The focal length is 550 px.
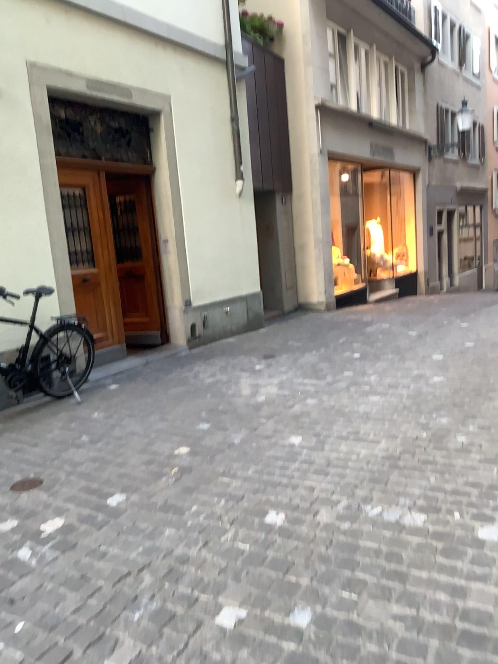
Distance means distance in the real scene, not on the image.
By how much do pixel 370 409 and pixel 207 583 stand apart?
2.27 metres

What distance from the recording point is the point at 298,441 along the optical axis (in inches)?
143

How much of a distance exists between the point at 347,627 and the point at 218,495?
3.98 feet

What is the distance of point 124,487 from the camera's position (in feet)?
10.3

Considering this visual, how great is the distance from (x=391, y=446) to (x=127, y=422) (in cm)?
199

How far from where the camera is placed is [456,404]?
4.00 metres

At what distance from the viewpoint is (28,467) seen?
139 inches

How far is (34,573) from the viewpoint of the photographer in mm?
2393

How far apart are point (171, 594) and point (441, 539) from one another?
1129mm

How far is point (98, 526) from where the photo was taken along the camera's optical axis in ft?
8.99

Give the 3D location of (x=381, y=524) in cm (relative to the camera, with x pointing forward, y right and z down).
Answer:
(249, 60, 90)

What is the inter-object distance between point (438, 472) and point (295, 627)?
1.37 metres

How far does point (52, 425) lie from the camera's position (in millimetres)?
4266

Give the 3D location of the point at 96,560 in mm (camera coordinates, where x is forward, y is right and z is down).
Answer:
(2445, -673, 1044)

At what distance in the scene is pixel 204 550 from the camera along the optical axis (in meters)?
2.44

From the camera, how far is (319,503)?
9.03ft

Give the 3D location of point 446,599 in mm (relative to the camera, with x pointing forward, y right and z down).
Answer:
(1946, 700, 968)
